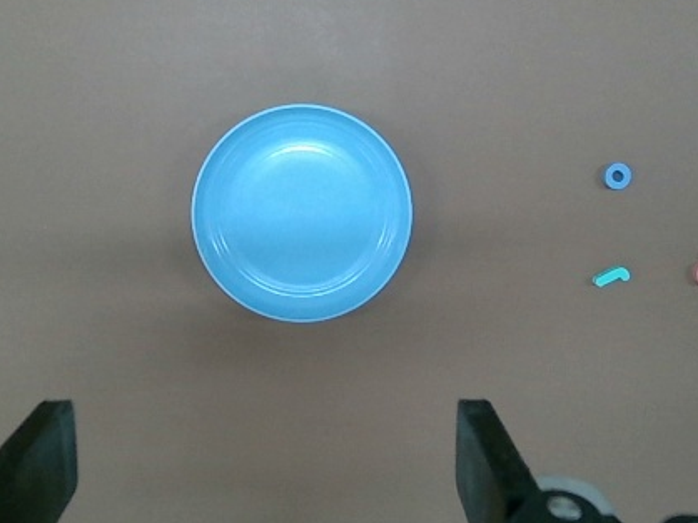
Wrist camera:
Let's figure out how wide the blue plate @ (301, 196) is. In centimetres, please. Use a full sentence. From the image, the width of the blue plate @ (301, 196) is estimated at 19.6 cm.
